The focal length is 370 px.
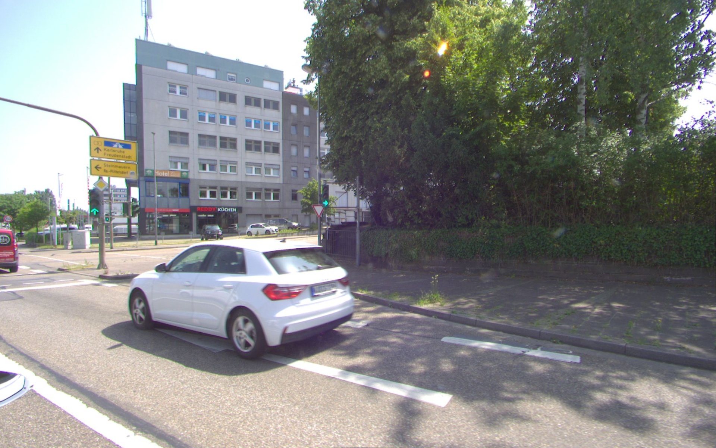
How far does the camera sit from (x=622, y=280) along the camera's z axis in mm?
9030

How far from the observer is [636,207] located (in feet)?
29.9

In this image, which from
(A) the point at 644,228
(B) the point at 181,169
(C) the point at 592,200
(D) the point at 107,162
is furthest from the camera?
(B) the point at 181,169

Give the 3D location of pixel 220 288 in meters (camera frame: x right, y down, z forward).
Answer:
(-1.76, 0.71, 4.69)

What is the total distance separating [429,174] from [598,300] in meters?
5.51

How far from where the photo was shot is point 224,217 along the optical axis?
200 ft

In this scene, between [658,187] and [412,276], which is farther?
[412,276]

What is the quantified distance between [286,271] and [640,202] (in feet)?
29.9

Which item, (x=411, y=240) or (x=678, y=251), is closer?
(x=678, y=251)

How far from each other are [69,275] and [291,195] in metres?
41.1

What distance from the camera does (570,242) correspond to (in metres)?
9.59

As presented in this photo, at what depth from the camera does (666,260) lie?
8.52m

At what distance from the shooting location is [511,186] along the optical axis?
1061cm

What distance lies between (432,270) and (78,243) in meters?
34.4

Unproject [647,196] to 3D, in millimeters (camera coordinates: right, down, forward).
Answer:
(7026, -805, 8894)

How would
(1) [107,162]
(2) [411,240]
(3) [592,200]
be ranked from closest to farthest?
(3) [592,200], (2) [411,240], (1) [107,162]

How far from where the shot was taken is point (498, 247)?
10657mm

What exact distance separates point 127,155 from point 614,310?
18633 mm

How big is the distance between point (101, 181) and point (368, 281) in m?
13.2

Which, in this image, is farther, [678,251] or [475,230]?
[475,230]

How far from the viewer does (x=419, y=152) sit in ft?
35.2

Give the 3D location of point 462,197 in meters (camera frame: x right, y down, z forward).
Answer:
(3.35, -1.03, 11.71)

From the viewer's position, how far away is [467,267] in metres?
11.1
